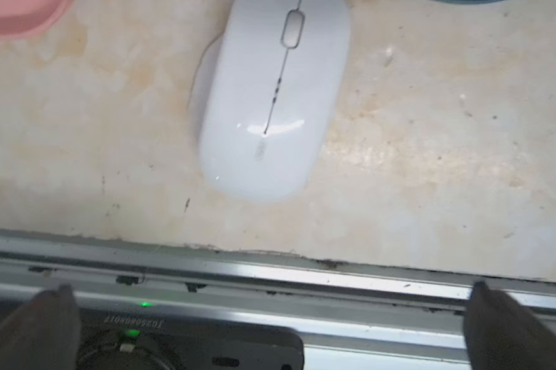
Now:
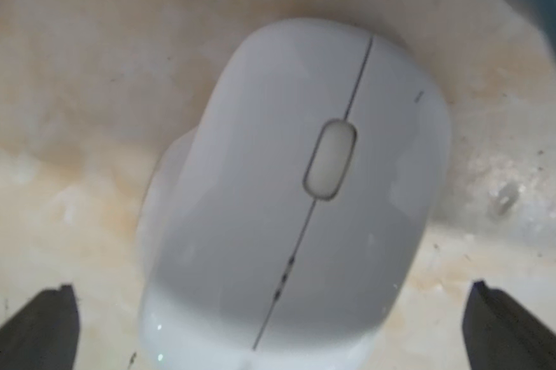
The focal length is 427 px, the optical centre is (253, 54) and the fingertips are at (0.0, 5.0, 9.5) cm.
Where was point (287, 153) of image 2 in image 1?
[270, 29]
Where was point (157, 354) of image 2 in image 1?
[211, 161]
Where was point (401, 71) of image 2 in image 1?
out of view
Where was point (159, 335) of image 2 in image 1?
[212, 141]
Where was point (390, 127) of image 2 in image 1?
[319, 11]
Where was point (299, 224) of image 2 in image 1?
[281, 62]
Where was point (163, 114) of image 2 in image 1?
[200, 34]
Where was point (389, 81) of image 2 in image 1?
out of view
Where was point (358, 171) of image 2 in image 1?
[307, 34]
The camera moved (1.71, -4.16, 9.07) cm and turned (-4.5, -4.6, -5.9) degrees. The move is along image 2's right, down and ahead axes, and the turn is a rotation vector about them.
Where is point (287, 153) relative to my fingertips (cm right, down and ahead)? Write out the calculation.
Match in image 1: (270, 29)
Lens distortion: small
Corrected for the turn = (270, 29) rotated by (4.5, 4.6, 5.9) degrees = (309, -1)
Shift in y = -1 - 153 = -154 px
Pixels from centre = -1 - 54 = -55 px
Depth = (focal length × move down - pixels from centre × move ahead) / shift = (427 × (-4.16) - (-55) × 9.07) / (-154) = (-1776.32 - (-498.85)) / (-154) = -1277.47 / (-154) = 8.3 cm
Right of the camera = (x - centre x) × depth / focal length = (287 - 253) × 8.3 / 427 = 0.7 cm
Down from the camera = (y - centre y) × depth / focal length = (153 - 54) × 8.3 / 427 = 1.9 cm
Offset = (right, down, depth) - fingertips = (0.7, 1.9, 8.3) - (0.0, 5.0, 9.5) = (0.7, -3.1, -1.2) cm
If I closed now, would that point be between the fingertips? no
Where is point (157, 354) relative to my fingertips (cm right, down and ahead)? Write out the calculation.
Match in image 1: (211, 161)
Lens distortion: small
Corrected for the turn = (211, 161) rotated by (4.5, 4.6, 5.9) degrees = (237, 123)
Shift in y = 123 - 354 = -231 px
Pixels from centre = 123 - 54 = 69 px
Depth = (focal length × move down - pixels from centre × move ahead) / shift = (427 × (-4.16) - 69 × 9.07) / (-231) = (-1776.32 - 625.83) / (-231) = -2402.15 / (-231) = 10.4 cm
Right of the camera ≈ -2.4 cm
Down from the camera ≈ 6.8 cm
Offset = (right, down, depth) - fingertips = (-2.4, 6.8, 10.4) - (0.0, 5.0, 9.5) = (-2.4, 1.8, 0.9) cm
If I closed now, would that point be between the fingertips? no
